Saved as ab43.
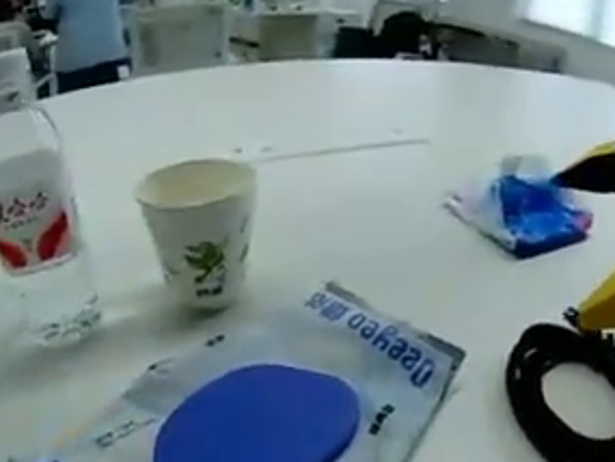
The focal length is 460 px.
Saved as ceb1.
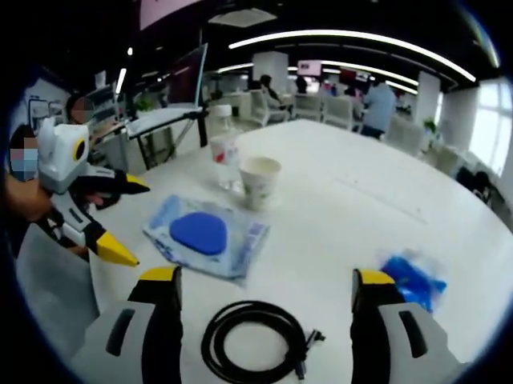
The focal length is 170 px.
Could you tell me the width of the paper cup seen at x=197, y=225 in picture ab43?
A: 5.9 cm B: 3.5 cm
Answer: A
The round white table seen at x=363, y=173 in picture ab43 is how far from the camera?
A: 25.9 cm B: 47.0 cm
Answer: B
